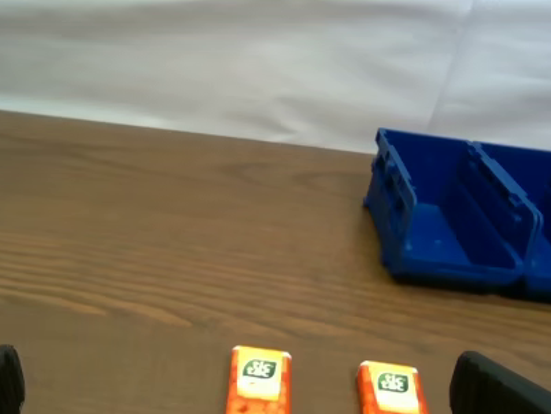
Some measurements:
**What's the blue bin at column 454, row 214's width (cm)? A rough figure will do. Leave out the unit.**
15

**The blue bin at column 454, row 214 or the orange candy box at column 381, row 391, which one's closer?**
orange candy box

